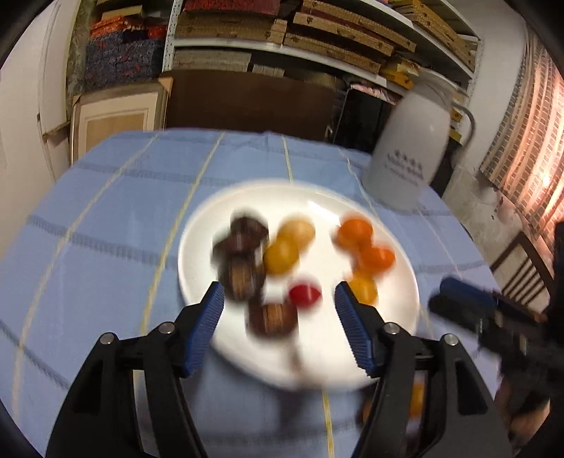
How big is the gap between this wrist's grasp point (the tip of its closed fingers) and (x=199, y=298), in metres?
0.07

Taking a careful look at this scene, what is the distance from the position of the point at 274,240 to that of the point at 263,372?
12.2 centimetres

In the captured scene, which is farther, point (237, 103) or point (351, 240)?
point (237, 103)

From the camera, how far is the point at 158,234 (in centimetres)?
22.9

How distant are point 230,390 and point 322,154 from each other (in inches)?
20.10

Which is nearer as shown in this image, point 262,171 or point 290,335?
point 290,335

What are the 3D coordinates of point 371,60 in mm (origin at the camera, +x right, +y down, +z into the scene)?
(491, -917, 803)

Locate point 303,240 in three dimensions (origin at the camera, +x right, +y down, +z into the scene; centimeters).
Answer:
(2.5, 0.9, 22.5)

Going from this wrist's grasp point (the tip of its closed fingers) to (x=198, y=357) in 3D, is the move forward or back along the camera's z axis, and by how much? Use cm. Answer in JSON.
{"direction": "back", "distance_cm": 5.8}

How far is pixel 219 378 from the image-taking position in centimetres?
13.9

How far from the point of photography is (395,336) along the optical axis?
6.7 cm

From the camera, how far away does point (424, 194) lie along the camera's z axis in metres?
0.49

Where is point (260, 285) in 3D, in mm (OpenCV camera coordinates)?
(-16, 46, 183)

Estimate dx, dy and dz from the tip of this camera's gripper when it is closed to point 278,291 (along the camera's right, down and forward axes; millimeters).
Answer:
(-1, 23, 73)

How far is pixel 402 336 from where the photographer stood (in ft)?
0.22

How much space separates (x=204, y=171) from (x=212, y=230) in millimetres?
170

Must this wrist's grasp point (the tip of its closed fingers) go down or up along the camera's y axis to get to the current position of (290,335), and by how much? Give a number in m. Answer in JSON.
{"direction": "down", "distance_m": 0.048}

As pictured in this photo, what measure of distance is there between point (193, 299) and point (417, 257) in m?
0.33

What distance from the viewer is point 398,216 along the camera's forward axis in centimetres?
38.3

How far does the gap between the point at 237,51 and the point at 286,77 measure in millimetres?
286

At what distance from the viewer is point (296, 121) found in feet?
3.28

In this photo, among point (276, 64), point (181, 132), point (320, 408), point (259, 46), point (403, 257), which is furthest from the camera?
point (276, 64)

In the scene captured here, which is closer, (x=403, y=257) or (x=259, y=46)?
(x=403, y=257)

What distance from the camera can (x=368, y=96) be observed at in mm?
885

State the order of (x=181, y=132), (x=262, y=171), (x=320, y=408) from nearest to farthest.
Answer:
(x=320, y=408) → (x=262, y=171) → (x=181, y=132)

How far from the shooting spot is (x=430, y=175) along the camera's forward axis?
34.3 centimetres

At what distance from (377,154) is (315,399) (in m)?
0.42
